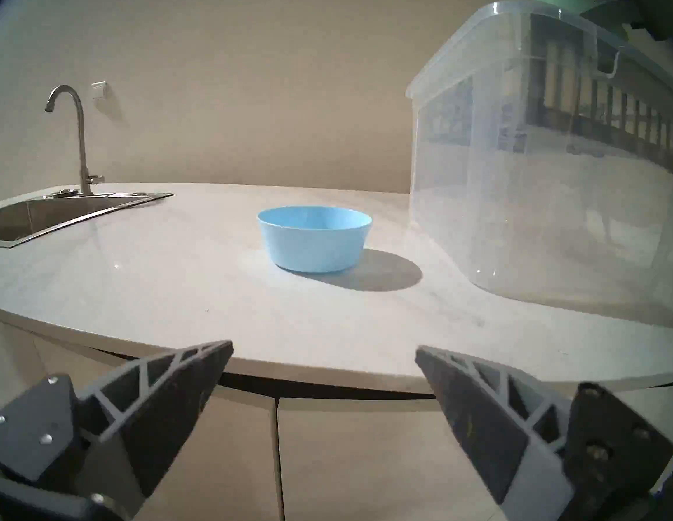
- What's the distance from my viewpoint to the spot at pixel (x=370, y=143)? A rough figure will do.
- About 1.11 metres.
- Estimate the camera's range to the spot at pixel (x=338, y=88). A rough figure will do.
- Estimated at 1.03 metres.
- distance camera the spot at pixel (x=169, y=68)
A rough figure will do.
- The spot at pixel (x=169, y=68) sits about 0.97 metres away.
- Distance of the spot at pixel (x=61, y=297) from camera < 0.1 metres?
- No.
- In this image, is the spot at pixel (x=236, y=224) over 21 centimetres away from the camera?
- Yes.
